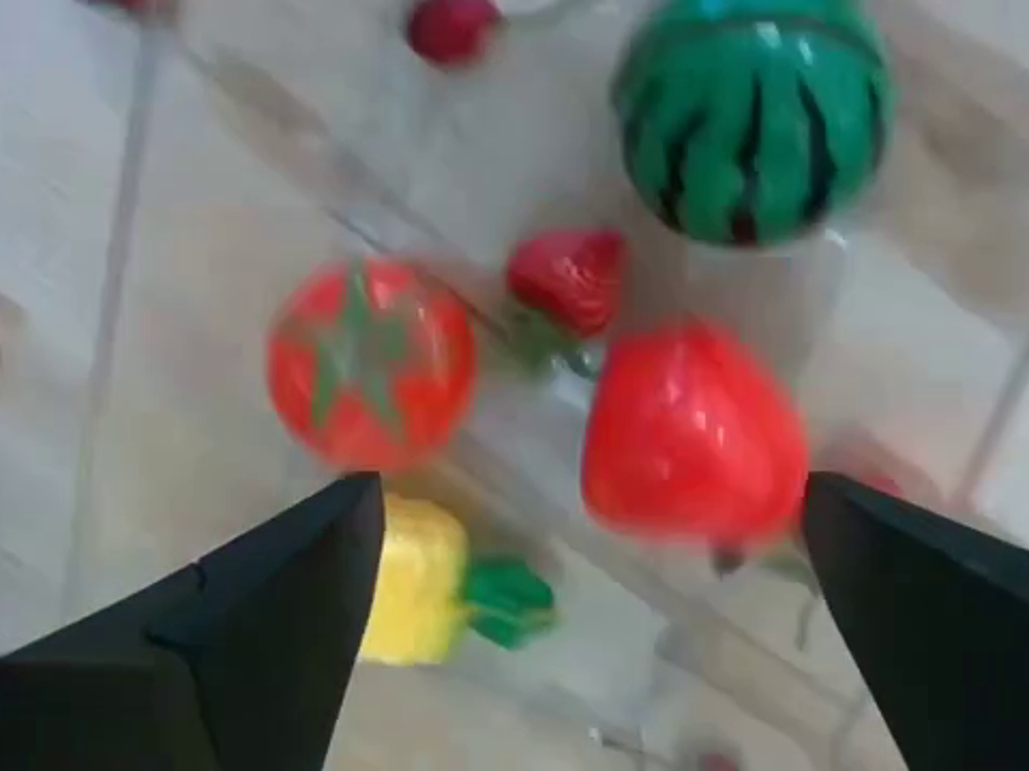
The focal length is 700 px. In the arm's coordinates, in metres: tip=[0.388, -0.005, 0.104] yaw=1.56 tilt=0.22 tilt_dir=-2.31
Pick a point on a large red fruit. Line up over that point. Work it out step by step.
Large red fruit: pixel (691, 437)
Spot straight below the gripper: (631, 413)
Error right in the image ~ 0.013 m
Error up in the image ~ -0.005 m
Image right, in the arm's axes = (cos(yaw), sin(yaw)) = (cos(1.56), sin(1.56)) = (0.011, 1.000)
Image up, in the arm's axes = (-sin(yaw), cos(yaw)) = (-1.000, 0.011)
Move = error right * image right + error up * image up = 0.013 * (0.011, 1.000) + (-0.005) * (-1.000, 0.011) = (0.005, 0.013) m
Target = tip + move = (0.388, -0.005) + (0.005, 0.013) = (0.393, 0.008) m
Distance to move = sqrt(0.005**2 + 0.013**2) = 0.014 m
Lined up to begin with (within 0.02 m)? 0.014 < 0.02, so yes
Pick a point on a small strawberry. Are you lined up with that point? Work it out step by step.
Small strawberry: pixel (567, 275)
Spot straight below the gripper: (631, 413)
Error right in the image ~ -0.020 m
Error up in the image ~ 0.029 m
Image right, in the arm's axes = (cos(yaw), sin(yaw)) = (cos(1.56), sin(1.56)) = (0.011, 1.000)
Image up, in the arm's axes = (-sin(yaw), cos(yaw)) = (-1.000, 0.011)
Move = error right * image right + error up * image up = -0.020 * (0.011, 1.000) + 0.029 * (-1.000, 0.011) = (-0.029, -0.020) m
Target = tip + move = (0.388, -0.005) + (-0.029, -0.020) = (0.359, -0.025) m
Distance to move = sqrt((-0.029)**2 + (-0.020)**2) = 0.035 m
Lined up (within 0.02 m)? 0.035 >= 0.02, so no
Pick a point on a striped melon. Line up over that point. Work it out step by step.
Striped melon: pixel (749, 116)
Spot straight below the gripper: (631, 413)
Error right in the image ~ 0.021 m
Error up in the image ~ 0.063 m
Image right, in the arm's axes = (cos(yaw), sin(yaw)) = (cos(1.56), sin(1.56)) = (0.011, 1.000)
Image up, in the arm's axes = (-sin(yaw), cos(yaw)) = (-1.000, 0.011)
Move = error right * image right + error up * image up = 0.021 * (0.011, 1.000) + 0.063 * (-1.000, 0.011) = (-0.063, 0.022) m
Target = tip + move = (0.388, -0.005) + (-0.063, 0.022) = (0.325, 0.017) m
Distance to move = sqrt((-0.063)**2 + 0.022**2) = 0.067 m
Lined up to begin with (within 0.02 m)? 0.067 >= 0.02, so no
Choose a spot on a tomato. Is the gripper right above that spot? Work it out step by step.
Tomato: pixel (374, 363)
Spot straight below the gripper: (631, 413)
Error right in the image ~ -0.063 m
Error up in the image ~ 0.009 m
Image right, in the arm's axes = (cos(yaw), sin(yaw)) = (cos(1.56), sin(1.56)) = (0.011, 1.000)
Image up, in the arm's axes = (-sin(yaw), cos(yaw)) = (-1.000, 0.011)
Move = error right * image right + error up * image up = -0.063 * (0.011, 1.000) + 0.009 * (-1.000, 0.011) = (-0.010, -0.063) m
Target = tip + move = (0.388, -0.005) + (-0.010, -0.063) = (0.378, -0.068) m
Distance to move = sqrt((-0.010)**2 + (-0.063)**2) = 0.064 m
Lined up (within 0.02 m)? 0.064 >= 0.02, so no
